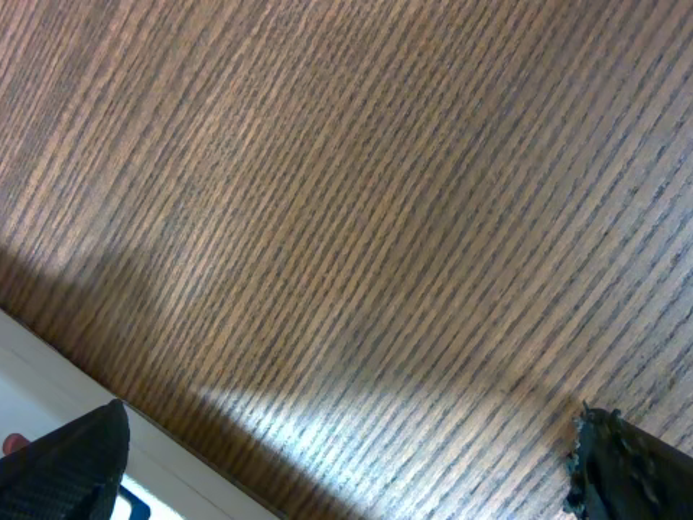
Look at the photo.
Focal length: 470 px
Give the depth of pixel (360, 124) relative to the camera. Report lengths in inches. Approximately 3.9in
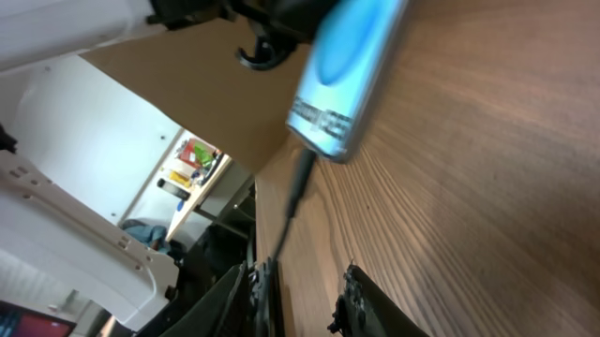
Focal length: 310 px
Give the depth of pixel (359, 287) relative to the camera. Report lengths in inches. Approximately 3.0in
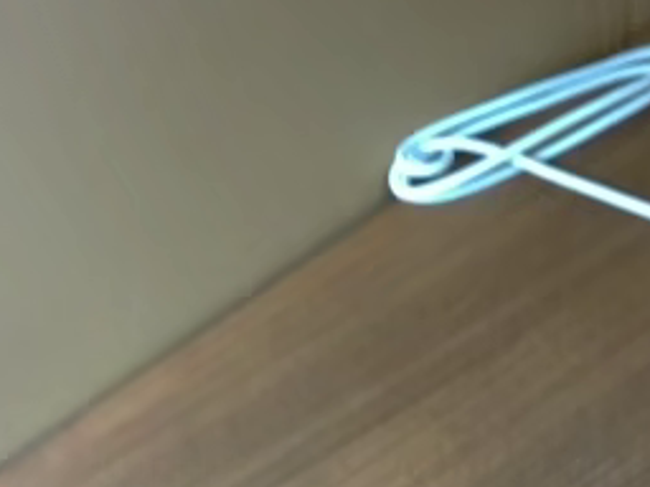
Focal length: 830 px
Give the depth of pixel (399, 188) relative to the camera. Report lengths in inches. Approximately 21.3in
